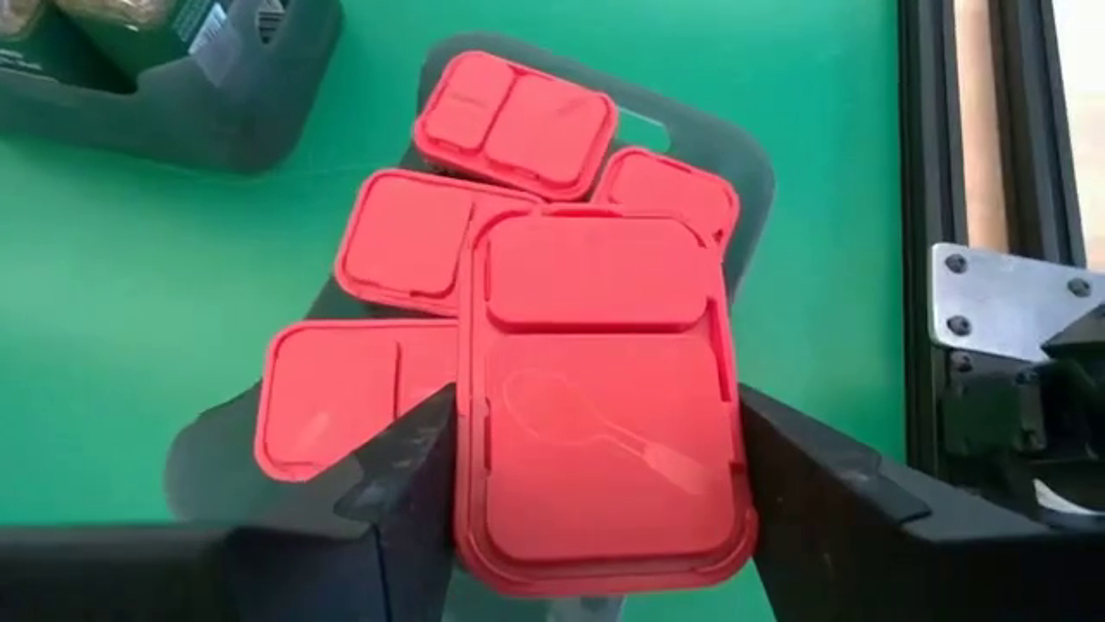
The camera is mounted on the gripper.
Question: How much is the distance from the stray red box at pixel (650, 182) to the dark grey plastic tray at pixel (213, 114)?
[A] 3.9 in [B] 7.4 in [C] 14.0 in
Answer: [B] 7.4 in

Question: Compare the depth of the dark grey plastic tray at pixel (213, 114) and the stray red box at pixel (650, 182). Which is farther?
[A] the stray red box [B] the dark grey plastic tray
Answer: [B] the dark grey plastic tray

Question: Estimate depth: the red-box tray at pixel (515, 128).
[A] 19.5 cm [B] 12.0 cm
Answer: [A] 19.5 cm

